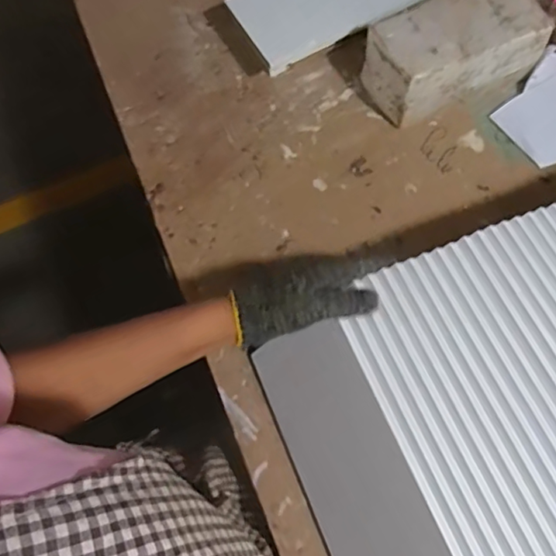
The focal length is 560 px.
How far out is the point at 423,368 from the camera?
0.562m

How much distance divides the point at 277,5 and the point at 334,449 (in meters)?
0.645

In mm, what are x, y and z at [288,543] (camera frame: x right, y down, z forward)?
(10, 263, 567)

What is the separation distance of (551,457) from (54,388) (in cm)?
45.1

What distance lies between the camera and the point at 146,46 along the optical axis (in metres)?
0.842

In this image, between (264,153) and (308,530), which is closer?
(308,530)

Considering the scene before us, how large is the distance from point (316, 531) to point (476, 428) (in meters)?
0.190

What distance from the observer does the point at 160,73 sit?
2.692ft

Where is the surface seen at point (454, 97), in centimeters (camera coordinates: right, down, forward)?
(23.7, -24.2, 73.7)

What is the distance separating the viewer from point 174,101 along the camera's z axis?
2.610 ft

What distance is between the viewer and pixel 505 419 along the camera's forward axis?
54.4 cm

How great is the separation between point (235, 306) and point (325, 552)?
0.262 metres

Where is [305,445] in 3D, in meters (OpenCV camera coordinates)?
(0.029, 0.174, 0.592)

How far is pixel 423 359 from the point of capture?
563mm

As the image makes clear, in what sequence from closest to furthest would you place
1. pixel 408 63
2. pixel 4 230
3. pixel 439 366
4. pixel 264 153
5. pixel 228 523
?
pixel 228 523 < pixel 439 366 < pixel 408 63 < pixel 264 153 < pixel 4 230

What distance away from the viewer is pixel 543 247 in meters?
0.582

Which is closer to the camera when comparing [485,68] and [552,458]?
[552,458]

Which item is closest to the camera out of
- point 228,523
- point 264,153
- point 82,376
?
point 228,523

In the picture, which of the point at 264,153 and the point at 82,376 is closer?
the point at 82,376

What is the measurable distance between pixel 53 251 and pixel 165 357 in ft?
4.317

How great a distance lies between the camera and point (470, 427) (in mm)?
544

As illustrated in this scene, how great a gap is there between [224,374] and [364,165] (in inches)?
12.80

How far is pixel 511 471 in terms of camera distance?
0.527 metres
